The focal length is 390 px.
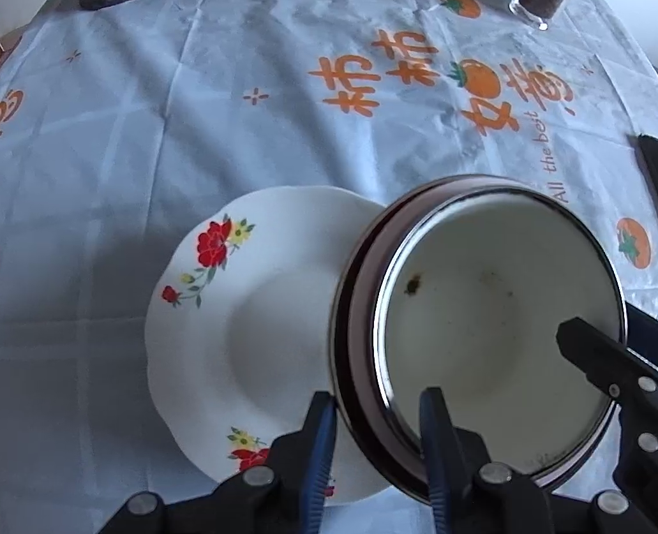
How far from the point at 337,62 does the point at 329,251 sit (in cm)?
19.6

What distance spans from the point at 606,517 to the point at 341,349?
3.40 inches

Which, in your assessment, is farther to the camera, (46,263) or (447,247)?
(46,263)

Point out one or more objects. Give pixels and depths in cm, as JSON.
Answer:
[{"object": "bowl", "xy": [492, 332], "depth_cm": 16.1}, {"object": "plate", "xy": [237, 326], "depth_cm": 22.1}]

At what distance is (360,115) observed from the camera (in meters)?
0.298

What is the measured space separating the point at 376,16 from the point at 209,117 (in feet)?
0.693

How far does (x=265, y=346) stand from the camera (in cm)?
22.1

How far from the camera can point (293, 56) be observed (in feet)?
1.042

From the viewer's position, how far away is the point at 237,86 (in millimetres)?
303

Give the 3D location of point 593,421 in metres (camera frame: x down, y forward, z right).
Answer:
(0.061, 0.121, 0.105)

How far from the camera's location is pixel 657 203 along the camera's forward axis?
308 mm

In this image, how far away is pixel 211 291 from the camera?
215mm

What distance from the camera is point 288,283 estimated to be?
0.232 meters

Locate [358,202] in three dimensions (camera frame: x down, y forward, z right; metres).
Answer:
(-0.038, 0.224, 0.017)

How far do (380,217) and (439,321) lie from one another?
0.196 feet

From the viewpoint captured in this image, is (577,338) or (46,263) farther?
(46,263)

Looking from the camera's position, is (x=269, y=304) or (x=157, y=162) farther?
(x=157, y=162)

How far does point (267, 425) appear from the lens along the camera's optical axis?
203mm
